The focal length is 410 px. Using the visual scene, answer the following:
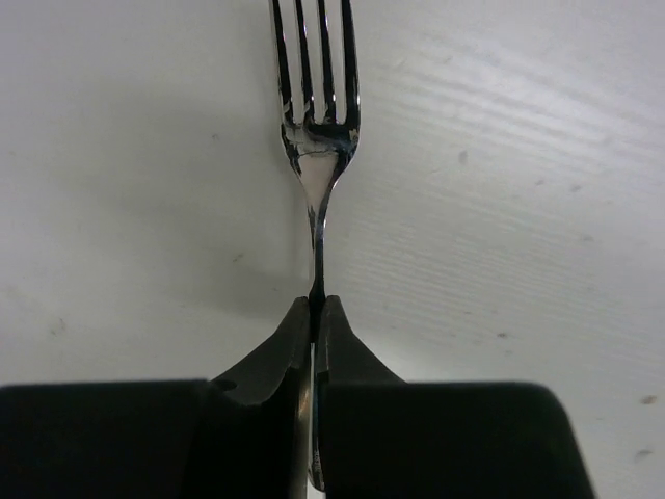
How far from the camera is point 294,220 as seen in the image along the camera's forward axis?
0.156m

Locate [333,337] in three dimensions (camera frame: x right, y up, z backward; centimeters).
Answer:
(0.0, -2.1, -10.1)

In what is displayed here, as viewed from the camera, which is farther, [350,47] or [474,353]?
[474,353]

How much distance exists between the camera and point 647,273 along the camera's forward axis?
0.514ft

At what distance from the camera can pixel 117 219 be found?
0.518 feet

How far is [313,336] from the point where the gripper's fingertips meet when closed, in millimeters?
40

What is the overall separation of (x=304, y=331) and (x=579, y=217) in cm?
11.3

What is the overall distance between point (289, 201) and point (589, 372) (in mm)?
142

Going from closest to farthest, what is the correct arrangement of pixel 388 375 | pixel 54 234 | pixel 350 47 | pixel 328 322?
pixel 388 375 → pixel 328 322 → pixel 350 47 → pixel 54 234

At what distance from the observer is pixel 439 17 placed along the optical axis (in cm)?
13.5

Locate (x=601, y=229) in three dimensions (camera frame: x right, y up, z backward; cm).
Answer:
(10.0, 0.9, -15.3)

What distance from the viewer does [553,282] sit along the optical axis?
0.521 ft

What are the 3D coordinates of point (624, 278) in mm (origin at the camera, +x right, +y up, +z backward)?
(113, -10, -158)

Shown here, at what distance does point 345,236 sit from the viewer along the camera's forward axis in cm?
15.6

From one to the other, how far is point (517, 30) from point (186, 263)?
145mm

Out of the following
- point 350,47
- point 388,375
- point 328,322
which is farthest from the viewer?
point 350,47

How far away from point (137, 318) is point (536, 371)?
167mm

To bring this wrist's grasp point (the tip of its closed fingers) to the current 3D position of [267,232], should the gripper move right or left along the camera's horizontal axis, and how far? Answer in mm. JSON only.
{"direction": "left", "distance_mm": 20}

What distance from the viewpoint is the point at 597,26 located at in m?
0.135

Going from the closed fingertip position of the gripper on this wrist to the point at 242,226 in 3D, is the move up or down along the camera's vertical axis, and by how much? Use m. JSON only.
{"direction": "up", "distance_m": 0.029}

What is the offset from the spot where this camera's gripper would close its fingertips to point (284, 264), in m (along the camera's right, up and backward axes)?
(-0.014, 0.015, -0.011)

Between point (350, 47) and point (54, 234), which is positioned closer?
point (350, 47)

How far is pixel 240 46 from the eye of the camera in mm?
140

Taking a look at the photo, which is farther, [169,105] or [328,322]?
[169,105]

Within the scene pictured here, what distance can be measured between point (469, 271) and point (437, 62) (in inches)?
3.01

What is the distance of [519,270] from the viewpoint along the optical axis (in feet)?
0.518

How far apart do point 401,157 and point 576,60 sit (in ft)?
0.218
